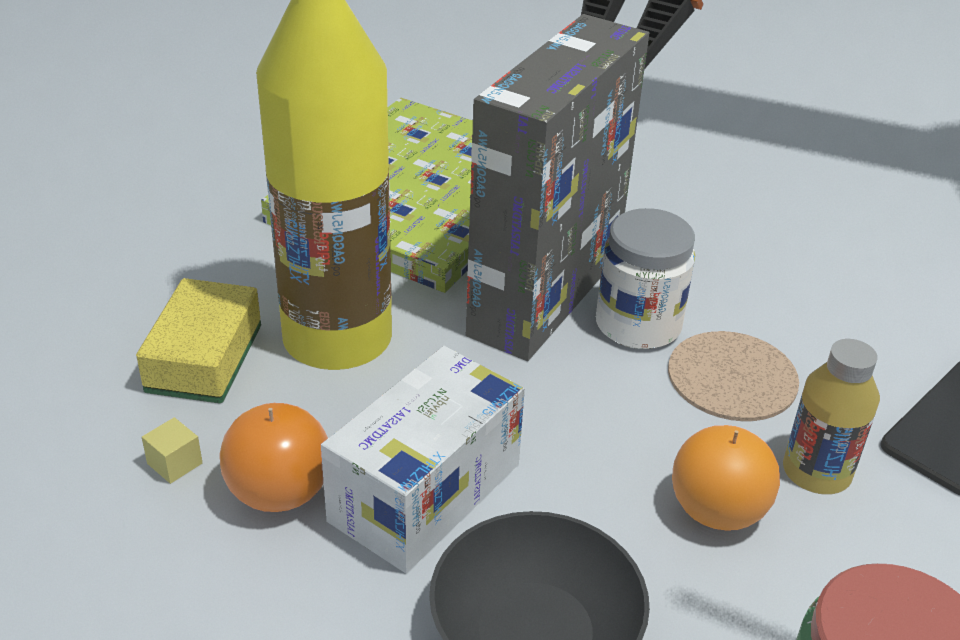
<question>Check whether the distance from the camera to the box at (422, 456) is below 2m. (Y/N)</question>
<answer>Y</answer>
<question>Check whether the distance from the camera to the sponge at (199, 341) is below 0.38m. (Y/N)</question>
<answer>N</answer>
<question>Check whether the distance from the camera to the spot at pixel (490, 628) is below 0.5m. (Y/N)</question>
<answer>N</answer>
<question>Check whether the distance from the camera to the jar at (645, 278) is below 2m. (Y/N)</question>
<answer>Y</answer>
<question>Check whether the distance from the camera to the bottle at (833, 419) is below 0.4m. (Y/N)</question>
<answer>N</answer>
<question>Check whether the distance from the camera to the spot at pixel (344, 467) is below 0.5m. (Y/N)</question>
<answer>N</answer>
